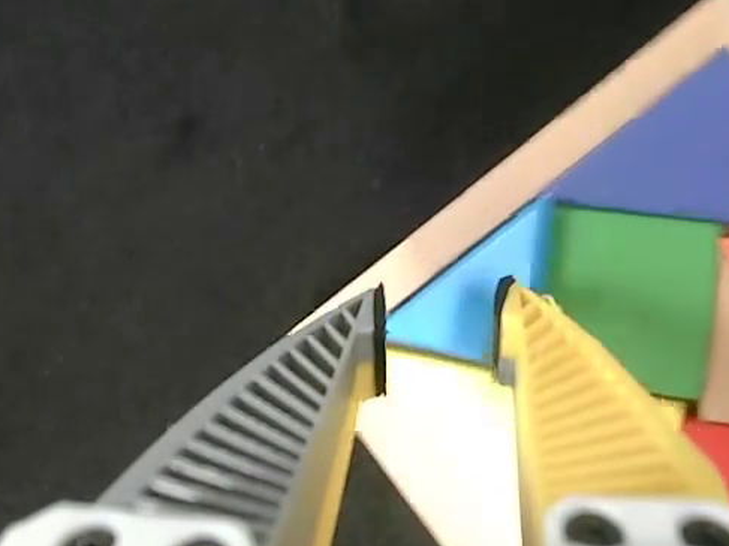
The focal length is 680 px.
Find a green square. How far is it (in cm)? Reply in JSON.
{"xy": [632, 275], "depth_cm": 13.6}
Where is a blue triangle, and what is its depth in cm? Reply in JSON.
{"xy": [714, 154], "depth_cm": 13.4}
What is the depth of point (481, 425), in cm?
14.3
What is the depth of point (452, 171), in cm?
15.1
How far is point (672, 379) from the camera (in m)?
0.134
